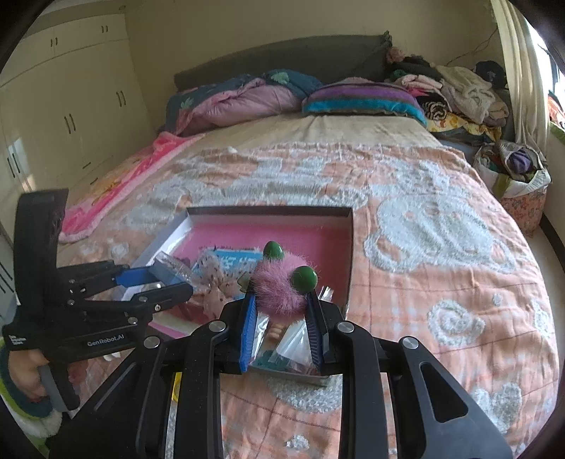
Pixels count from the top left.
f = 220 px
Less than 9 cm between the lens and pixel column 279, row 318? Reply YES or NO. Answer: NO
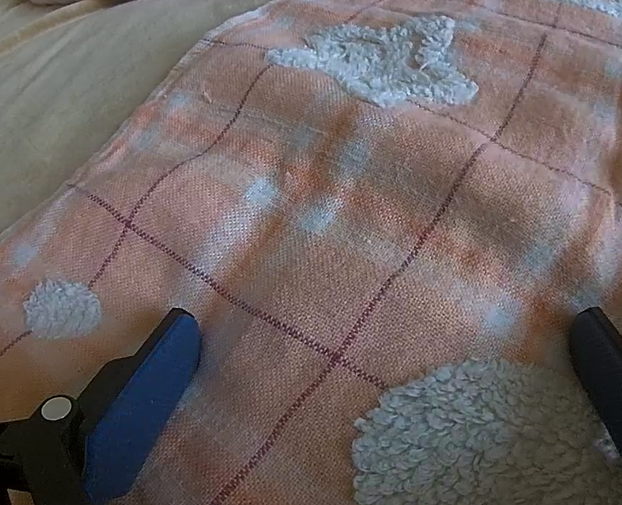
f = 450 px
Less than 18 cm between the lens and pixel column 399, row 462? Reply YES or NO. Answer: YES
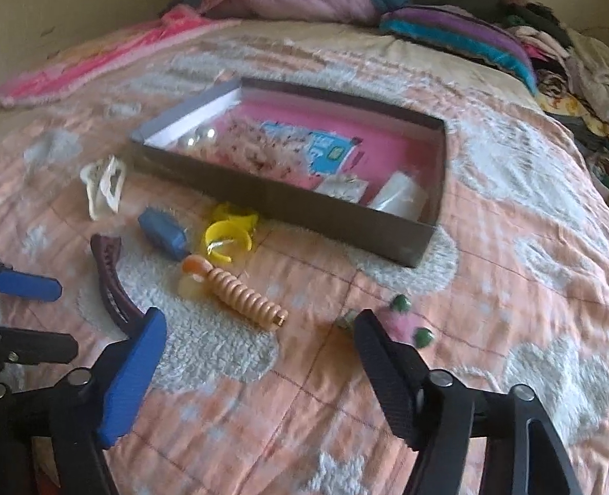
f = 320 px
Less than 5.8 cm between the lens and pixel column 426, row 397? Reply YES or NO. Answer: NO
